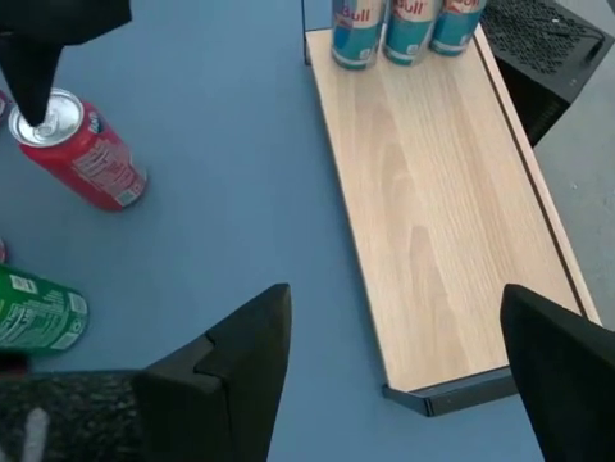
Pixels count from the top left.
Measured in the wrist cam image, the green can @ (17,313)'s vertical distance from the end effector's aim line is 10.4 cm down.
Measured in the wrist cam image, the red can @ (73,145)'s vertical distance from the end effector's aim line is 0.6 cm up.
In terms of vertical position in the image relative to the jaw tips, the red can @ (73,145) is further up.
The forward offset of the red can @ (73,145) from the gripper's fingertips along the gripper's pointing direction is 23.7 cm.
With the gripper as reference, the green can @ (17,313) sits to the left.
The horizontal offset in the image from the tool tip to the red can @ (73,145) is 24.3 cm left.
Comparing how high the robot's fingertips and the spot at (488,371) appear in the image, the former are higher.
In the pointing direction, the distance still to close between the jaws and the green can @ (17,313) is 16.4 cm.
